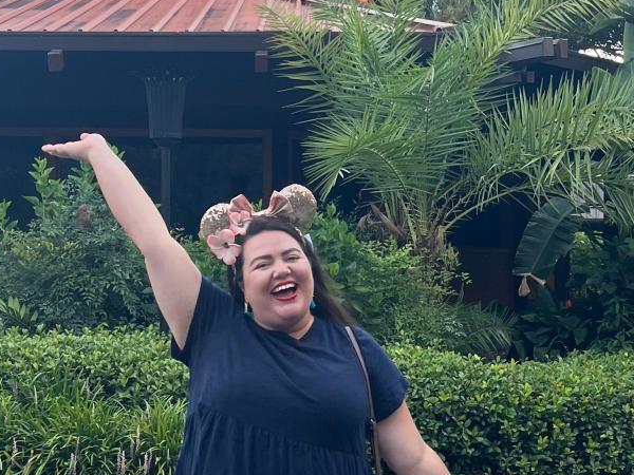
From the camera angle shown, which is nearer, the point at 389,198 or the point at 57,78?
the point at 389,198

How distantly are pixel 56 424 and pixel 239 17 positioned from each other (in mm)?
5105

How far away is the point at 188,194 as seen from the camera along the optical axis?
1171 cm

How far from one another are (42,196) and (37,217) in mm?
1732

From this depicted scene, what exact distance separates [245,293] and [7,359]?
175 inches

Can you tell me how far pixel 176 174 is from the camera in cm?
1166

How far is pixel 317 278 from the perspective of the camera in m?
3.19

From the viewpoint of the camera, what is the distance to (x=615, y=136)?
8576mm

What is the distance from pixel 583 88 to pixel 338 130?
6.02 feet

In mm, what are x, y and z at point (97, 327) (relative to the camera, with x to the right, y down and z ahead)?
(-1524, 627, 8163)

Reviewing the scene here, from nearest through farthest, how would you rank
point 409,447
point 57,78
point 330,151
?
1. point 409,447
2. point 330,151
3. point 57,78

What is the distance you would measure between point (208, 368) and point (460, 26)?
6502mm

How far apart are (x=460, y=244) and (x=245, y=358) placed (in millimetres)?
9239

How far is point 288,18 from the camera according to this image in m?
9.01

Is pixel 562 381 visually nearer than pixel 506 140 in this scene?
Yes

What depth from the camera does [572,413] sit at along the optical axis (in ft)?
23.7

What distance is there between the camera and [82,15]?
1032 centimetres

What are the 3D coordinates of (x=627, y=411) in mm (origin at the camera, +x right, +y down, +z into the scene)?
(1860, 1037, 7320)

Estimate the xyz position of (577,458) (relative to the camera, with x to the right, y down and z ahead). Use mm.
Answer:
(1537, 1304, 7214)

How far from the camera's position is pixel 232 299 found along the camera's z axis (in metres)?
3.14

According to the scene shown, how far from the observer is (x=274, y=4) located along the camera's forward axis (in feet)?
34.3

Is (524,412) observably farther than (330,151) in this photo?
No

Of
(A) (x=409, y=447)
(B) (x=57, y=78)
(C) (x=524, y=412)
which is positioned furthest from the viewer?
(B) (x=57, y=78)
